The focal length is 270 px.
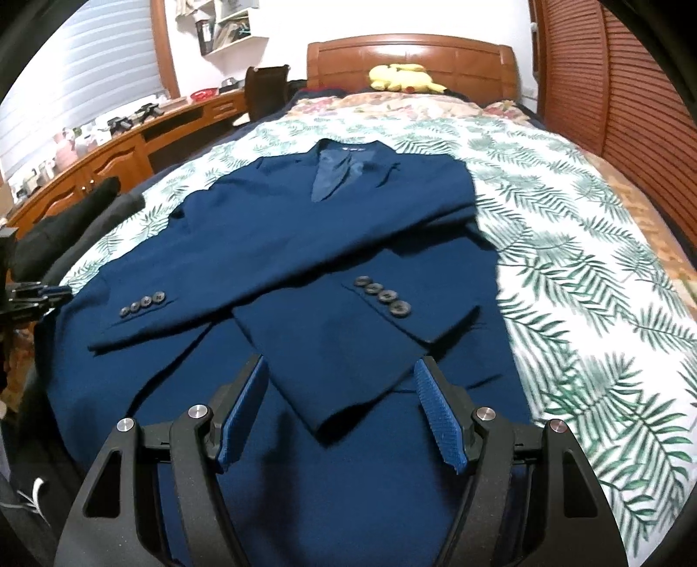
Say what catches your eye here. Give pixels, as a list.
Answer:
- wooden headboard (410, 57)
- palm-print bedspread (588, 305)

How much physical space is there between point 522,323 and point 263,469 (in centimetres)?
20.0

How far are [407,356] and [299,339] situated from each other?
0.068 meters

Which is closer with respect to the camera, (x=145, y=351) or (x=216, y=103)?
(x=145, y=351)

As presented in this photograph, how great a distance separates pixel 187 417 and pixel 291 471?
0.238 feet

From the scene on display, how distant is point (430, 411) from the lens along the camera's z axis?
0.091 m

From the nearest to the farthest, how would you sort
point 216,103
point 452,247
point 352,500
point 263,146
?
1. point 352,500
2. point 452,247
3. point 263,146
4. point 216,103

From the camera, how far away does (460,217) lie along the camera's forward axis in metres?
0.255

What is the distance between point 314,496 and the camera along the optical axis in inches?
4.03

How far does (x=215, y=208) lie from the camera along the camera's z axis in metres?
0.362

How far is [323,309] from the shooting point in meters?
0.188

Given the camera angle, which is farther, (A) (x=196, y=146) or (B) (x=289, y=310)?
(A) (x=196, y=146)

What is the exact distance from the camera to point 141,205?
0.477 metres

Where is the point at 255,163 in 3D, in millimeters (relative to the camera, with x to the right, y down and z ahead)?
(-183, -267, 505)

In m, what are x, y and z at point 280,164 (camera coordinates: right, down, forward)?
(-0.124, -0.256, 0.498)

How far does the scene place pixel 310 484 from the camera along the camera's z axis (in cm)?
10.7

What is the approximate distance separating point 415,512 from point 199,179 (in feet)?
2.323

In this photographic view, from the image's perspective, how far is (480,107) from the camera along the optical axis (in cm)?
114.7
